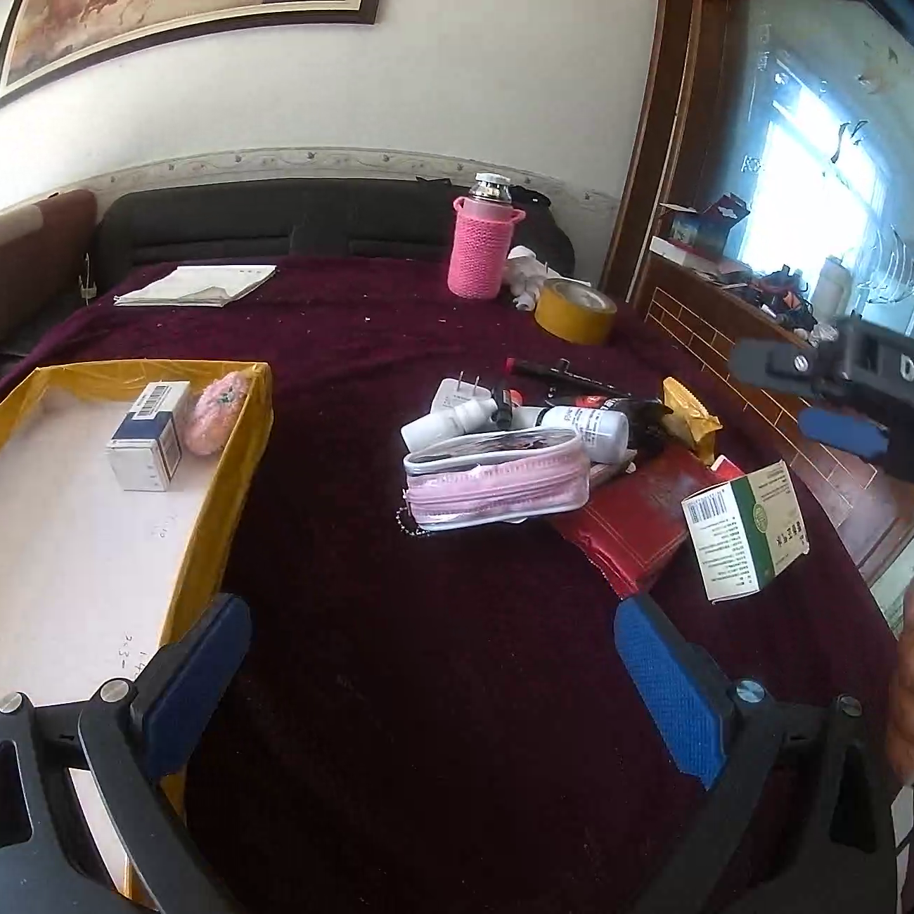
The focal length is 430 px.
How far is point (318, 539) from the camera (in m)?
0.220
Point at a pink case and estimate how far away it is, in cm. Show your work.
Position in the image: (502, 484)
Edge pixels: (407, 489), (590, 465)
Size in pixels = sqrt((590 - 407)**2 + (489 - 465)**2) = 185 px
Real size ~ 9.4 cm
Distance = focal length * real size / size in pixels = 430 * 9.4 / 185 = 21.8 cm
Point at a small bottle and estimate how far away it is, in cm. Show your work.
Position in the image: (470, 417)
Edge pixels: (402, 438), (497, 409)
Size in pixels = sqrt((497 - 402)**2 + (438 - 409)**2) = 99 px
Real size ~ 6.5 cm
Distance = focal length * real size / size in pixels = 430 * 6.5 / 99 = 28.2 cm
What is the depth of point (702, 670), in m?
0.070
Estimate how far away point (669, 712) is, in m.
0.072
